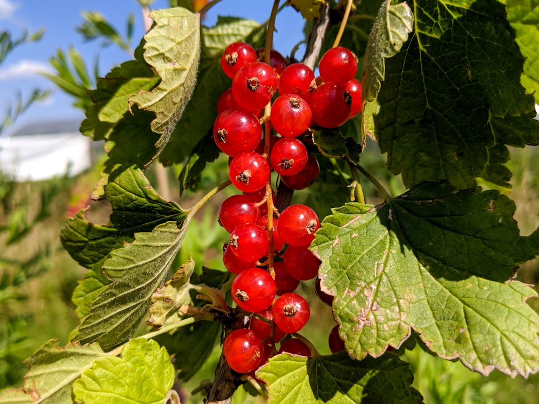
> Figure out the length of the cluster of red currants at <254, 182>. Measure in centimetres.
6.3 centimetres
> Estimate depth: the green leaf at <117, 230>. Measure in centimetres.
13.2 centimetres
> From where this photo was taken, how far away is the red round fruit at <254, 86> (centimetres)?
12.1 centimetres
